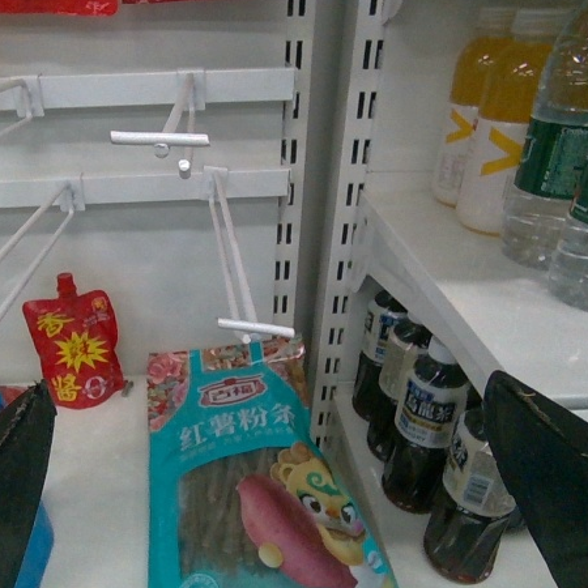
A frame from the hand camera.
Input: Right or left: which way to slide the gripper toward the dark cola bottle at [434, 393]?
Output: right
